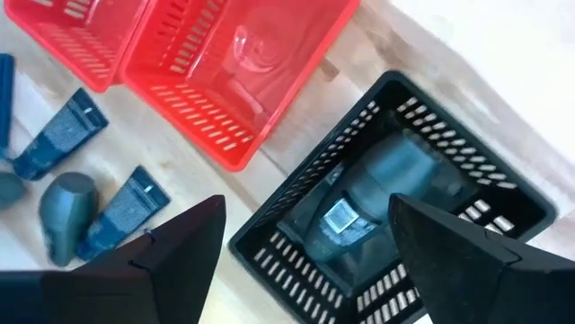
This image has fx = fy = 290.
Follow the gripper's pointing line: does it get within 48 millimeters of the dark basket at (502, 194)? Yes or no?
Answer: No
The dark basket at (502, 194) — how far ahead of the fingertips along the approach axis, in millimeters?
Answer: 50 millimeters forward.
